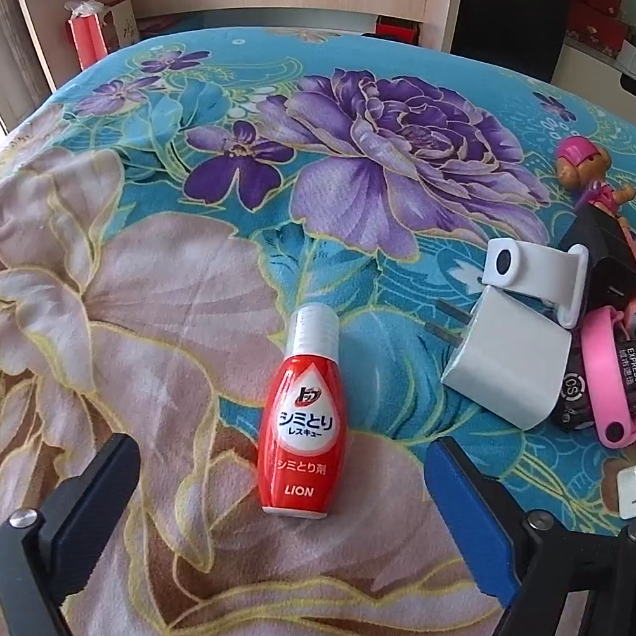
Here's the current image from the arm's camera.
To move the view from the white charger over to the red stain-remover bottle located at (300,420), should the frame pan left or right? left
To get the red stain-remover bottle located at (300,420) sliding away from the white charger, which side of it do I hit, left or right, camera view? right
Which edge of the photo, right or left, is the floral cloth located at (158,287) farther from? right
